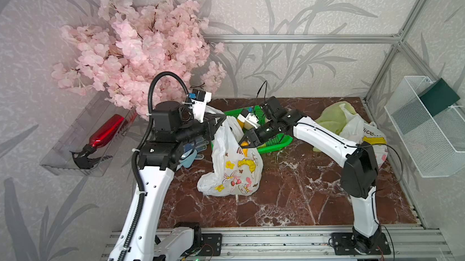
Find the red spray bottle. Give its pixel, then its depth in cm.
(84, 160), 59.7 cm
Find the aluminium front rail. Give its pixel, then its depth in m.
(408, 244), 0.764 m
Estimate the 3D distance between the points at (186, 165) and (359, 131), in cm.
80.1
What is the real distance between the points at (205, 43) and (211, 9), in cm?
19.3
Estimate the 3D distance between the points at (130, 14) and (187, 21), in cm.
18.4
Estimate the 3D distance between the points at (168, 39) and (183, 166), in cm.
56.2
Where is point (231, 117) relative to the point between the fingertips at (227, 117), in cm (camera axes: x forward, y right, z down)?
7.2, 0.2, 0.0
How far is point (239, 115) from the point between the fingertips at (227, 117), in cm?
9.4
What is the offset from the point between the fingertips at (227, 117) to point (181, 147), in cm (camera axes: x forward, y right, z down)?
-15.9, -8.9, 7.5
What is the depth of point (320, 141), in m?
0.564
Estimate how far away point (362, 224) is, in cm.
62.2
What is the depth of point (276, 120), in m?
0.678
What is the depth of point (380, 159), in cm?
86.7
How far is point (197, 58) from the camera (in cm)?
76.2
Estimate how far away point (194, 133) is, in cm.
57.4
